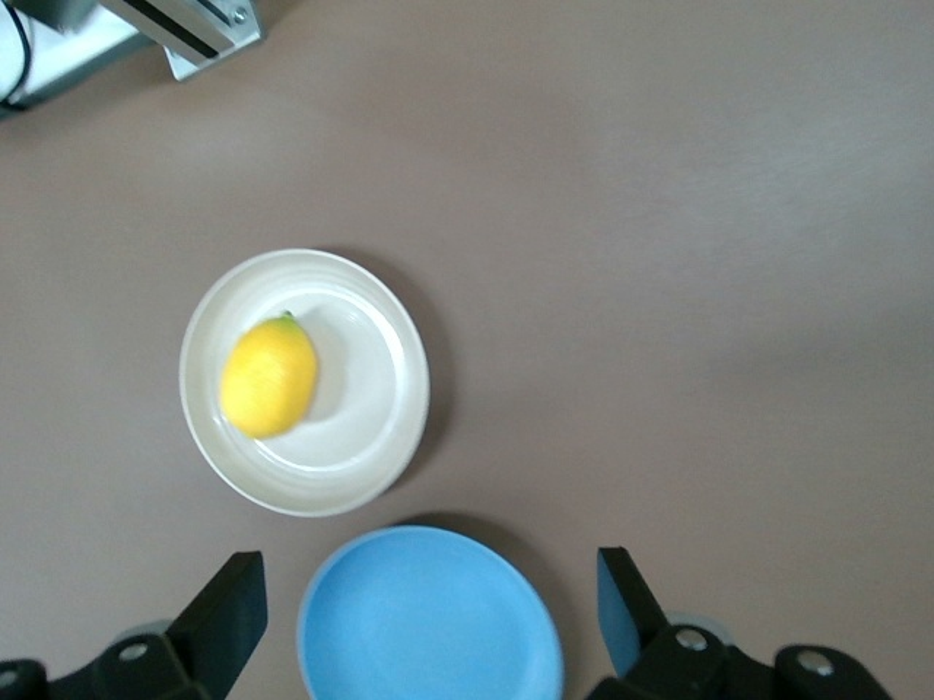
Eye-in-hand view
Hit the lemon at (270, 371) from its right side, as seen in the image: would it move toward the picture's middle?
No.
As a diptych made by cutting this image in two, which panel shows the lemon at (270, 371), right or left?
Left.
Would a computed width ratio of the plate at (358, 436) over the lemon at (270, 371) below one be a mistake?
Yes.
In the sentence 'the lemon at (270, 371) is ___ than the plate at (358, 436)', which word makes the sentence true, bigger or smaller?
Smaller.
